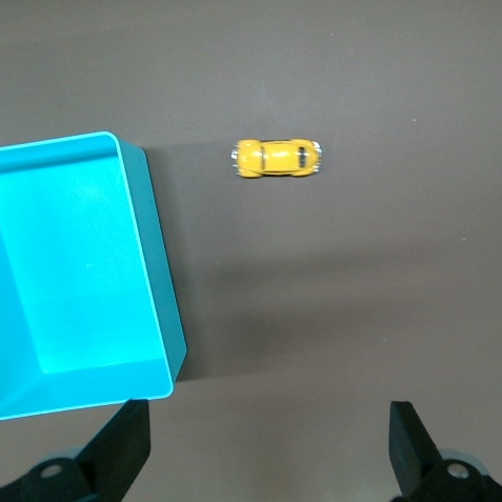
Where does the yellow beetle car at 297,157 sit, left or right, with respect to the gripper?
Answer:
right
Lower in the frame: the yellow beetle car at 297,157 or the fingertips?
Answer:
the fingertips
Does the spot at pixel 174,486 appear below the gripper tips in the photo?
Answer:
yep
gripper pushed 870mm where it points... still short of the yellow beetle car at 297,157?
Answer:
nope
